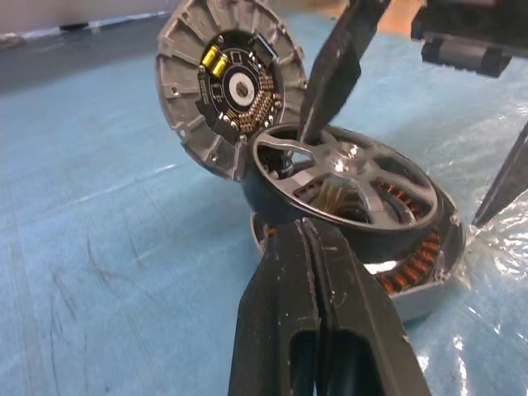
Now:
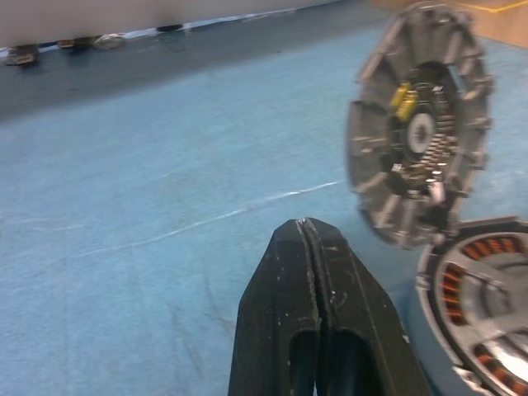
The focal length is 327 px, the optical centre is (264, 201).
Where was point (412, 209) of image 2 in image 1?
[239, 149]
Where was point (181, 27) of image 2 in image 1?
[88, 26]
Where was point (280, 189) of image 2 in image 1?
[166, 162]
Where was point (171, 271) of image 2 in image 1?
[55, 239]
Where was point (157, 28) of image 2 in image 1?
[60, 27]
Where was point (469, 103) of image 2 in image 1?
[285, 67]
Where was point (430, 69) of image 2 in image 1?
[238, 38]
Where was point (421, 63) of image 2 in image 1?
[224, 30]
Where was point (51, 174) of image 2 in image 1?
out of view
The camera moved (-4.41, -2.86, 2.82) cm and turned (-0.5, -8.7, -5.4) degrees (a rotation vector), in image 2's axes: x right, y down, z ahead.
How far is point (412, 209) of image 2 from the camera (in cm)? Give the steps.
In image 1: (239, 149)
Lens distortion: small
Without the rotation = (239, 149) rotated by (0.5, 8.7, 5.4) degrees = (294, 146)
Parallax in x = 294 - 412 = -118 px
Pixels from centre = 294 - 264 = 30 px
Depth = (focal length × move right - pixels from centre × move ahead) / parallax = (327 × (-4.41) - 30 × 2.82) / (-118) = (-1442.07 - 84.6) / (-118) = -1526.67 / (-118) = 12.9 cm
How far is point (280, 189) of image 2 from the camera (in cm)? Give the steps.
In image 1: (166, 162)
Lens distortion: small
Without the rotation = (166, 162) rotated by (0.5, 8.7, 5.4) degrees = (222, 154)
Parallax in x = 222 - 280 = -58 px
Pixels from centre = 222 - 264 = -42 px
Depth = (focal length × move right - pixels from centre × move ahead) / parallax = (327 × (-4.41) - (-42) × 2.82) / (-58) = (-1442.07 - (-118.44)) / (-58) = -1323.63 / (-58) = 22.8 cm
